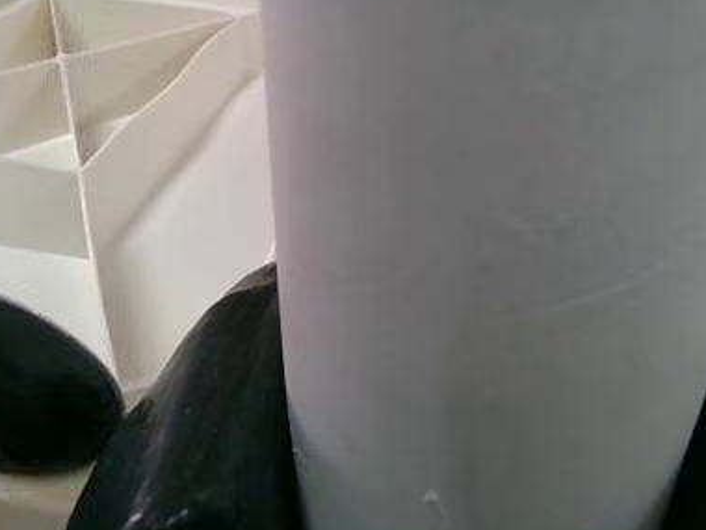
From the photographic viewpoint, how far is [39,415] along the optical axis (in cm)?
9.4

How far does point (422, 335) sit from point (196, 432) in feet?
0.064

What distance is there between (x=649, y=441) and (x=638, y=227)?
0.018m

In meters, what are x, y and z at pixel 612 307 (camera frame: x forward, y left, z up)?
(0.052, -0.018, -0.003)

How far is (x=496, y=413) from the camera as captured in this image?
5.4cm

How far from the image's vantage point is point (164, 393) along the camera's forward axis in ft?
0.210

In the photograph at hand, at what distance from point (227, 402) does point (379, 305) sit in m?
0.016

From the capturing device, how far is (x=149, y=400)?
0.064 m

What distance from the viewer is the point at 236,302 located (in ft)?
0.238

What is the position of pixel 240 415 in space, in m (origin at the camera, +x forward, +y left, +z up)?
(0.061, 0.009, -0.012)

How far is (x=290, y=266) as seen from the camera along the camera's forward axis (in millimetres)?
60

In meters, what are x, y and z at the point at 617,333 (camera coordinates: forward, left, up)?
(0.052, -0.019, -0.005)

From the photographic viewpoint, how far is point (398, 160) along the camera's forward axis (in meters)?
0.051

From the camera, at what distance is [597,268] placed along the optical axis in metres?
0.051

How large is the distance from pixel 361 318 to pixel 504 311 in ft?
0.034

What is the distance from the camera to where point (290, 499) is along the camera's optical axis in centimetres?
6.7
